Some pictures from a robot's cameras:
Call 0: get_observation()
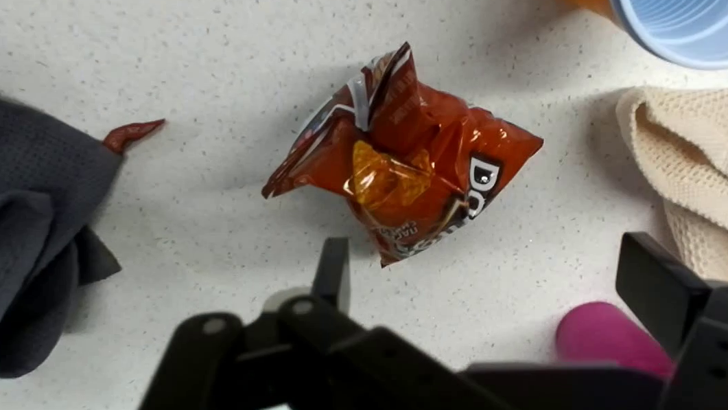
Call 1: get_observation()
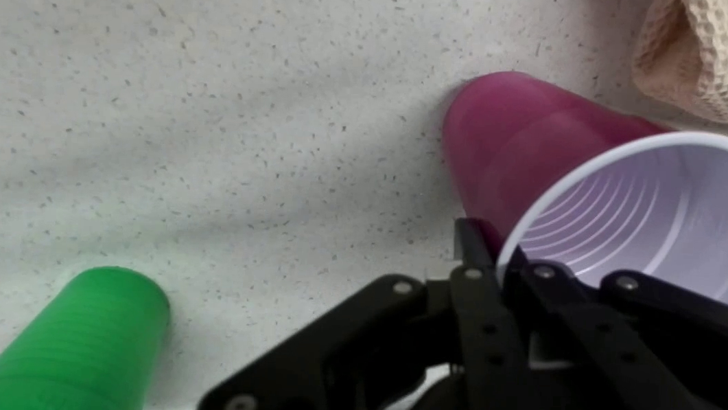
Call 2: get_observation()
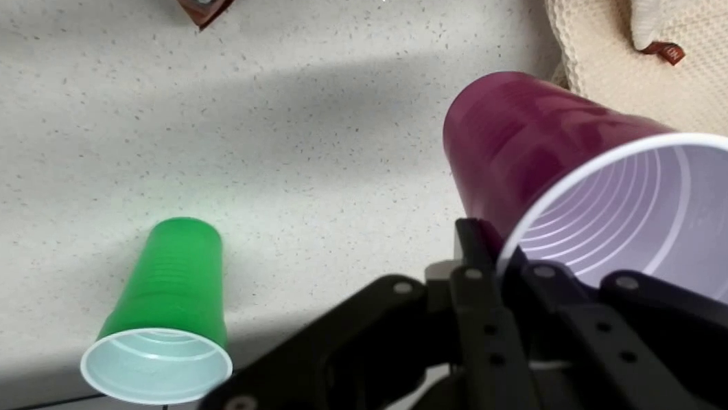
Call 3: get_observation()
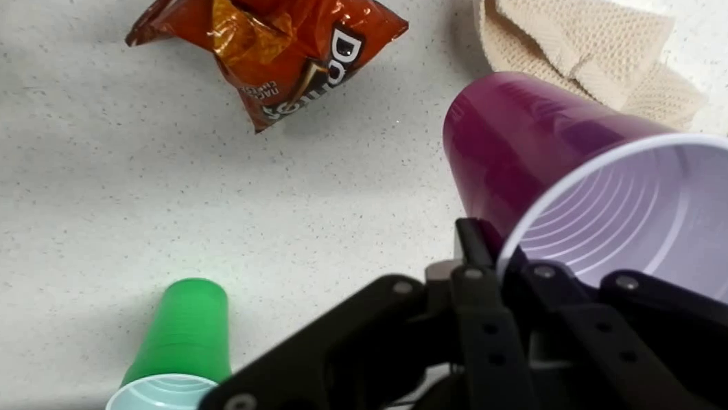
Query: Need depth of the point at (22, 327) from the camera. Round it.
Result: Roughly 49cm.
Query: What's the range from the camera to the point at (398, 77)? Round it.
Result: Roughly 38cm.
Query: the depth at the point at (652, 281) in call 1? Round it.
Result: Roughly 12cm.
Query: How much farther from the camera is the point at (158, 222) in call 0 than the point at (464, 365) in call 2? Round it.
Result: 26cm.
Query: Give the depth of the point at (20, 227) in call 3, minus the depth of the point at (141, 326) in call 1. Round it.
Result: 16cm.
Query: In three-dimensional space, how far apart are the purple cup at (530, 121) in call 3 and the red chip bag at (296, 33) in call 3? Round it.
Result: Roughly 17cm.
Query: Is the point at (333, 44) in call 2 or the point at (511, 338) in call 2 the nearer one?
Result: The point at (511, 338) in call 2.
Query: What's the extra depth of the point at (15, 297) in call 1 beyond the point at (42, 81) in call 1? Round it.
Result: Roughly 7cm.
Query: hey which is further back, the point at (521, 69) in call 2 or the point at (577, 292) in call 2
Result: The point at (521, 69) in call 2.
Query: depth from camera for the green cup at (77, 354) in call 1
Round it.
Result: Roughly 23cm.
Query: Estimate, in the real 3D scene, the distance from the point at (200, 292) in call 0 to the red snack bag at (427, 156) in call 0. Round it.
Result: Roughly 21cm.
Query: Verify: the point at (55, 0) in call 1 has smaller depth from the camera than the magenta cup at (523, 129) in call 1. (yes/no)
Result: No.
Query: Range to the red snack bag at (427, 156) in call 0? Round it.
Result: Roughly 25cm.
